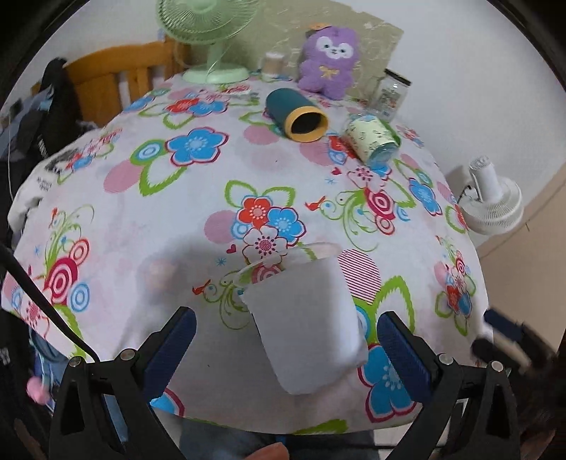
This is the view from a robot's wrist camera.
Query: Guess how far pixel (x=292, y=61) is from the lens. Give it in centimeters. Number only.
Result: 44.7
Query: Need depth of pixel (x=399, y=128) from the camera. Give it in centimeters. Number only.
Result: 47.1
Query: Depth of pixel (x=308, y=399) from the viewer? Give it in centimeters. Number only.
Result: 13.8
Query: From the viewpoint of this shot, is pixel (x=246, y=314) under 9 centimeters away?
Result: No.
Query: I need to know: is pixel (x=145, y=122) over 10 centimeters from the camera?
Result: Yes.
